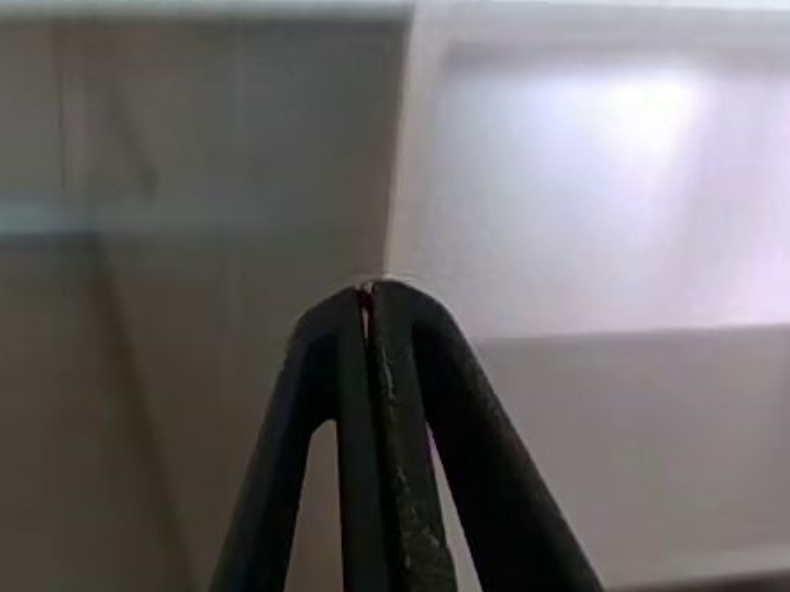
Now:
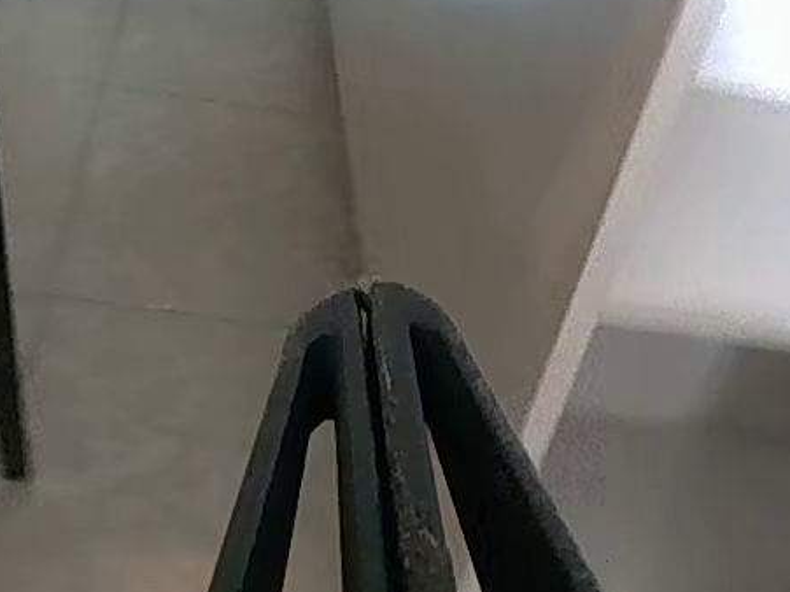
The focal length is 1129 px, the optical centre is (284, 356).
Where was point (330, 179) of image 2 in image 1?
[138, 439]
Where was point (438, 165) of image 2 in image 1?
[225, 450]
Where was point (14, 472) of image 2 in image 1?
out of view
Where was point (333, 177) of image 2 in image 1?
[141, 436]
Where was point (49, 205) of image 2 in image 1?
out of view
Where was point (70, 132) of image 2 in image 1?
out of view
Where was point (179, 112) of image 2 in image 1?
out of view
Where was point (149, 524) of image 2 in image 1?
out of view
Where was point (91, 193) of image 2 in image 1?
out of view
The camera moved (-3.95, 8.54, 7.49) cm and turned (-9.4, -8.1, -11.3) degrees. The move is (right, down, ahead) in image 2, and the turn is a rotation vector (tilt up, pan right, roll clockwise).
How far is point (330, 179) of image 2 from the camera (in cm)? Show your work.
Match in image 1: (138, 439)
Lens distortion: small
Corrected for the turn = (138, 439) rotated by (9.4, 8.1, 11.3) degrees = (302, 240)
Parallax in y = 240 - 179 = 61 px
Pixels from centre = 240 - 356 = -116 px
Depth = (focal length × move down - pixels from centre × move ahead) / parallax = (1129 × 8.54 - (-116) × 7.49) / 61 = (9641.66 - (-868.84)) / 61 = 10510.5 / 61 = 172.3 cm
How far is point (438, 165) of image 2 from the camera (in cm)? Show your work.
Match in image 1: (225, 450)
Lens distortion: small
Corrected for the turn = (225, 450) rotated by (9.4, 8.1, 11.3) degrees = (385, 268)
Parallax in y = 268 - 165 = 103 px
Pixels from centre = 268 - 356 = -88 px
Depth = (focal length × move down - pixels from centre × move ahead) / parallax = (1129 × 8.54 - (-88) × 7.49) / 103 = (9641.66 - (-659.12)) / 103 = 10300.78 / 103 = 100.0 cm
